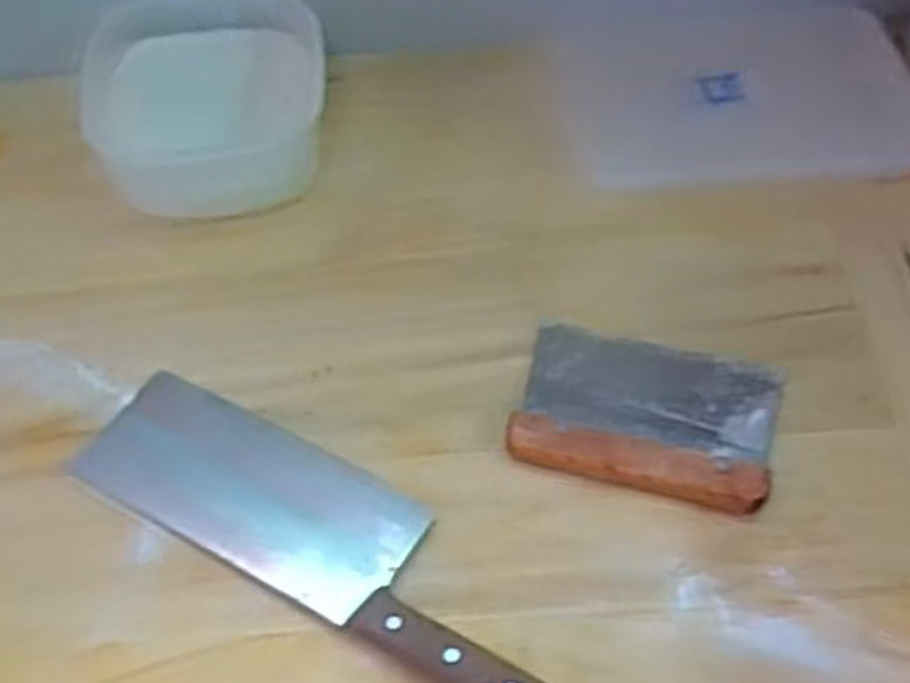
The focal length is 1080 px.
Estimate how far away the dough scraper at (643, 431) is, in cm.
62.9
